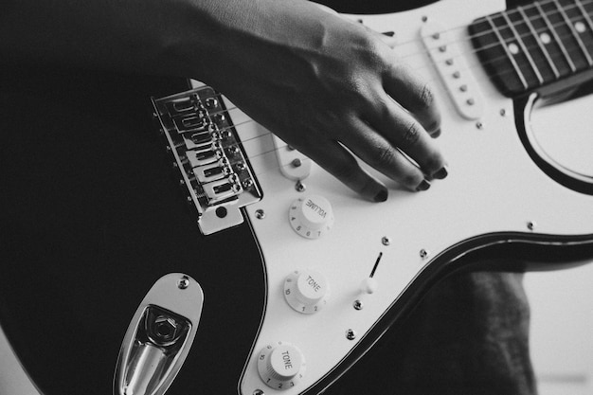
Compute the depth of the chrome tremolo bridge in camera coordinates. I need it in inches. No need to be exact. Don't use digits.
=> eighteen inches
Distance from the tone knob at x=280, y=365 to the chrome tremolo bridge at x=207, y=156? I need it in inches. No need to be exact. Don't use digits.
=> five inches
how far is it the surface at x=58, y=142 to the surface at x=447, y=231
I need it in inches. No need to be exact. Don't use digits.
=> nine inches
Tell me the distance from the viewpoint to the tone knob at x=280, y=365. I need it in inches. No need to be exact. Don't use digits.
=> seventeen inches
How far is it from the surface at x=436, y=260 over to the surface at x=296, y=216? I need it in inches. No need to be exact. Don't use digits.
=> three inches
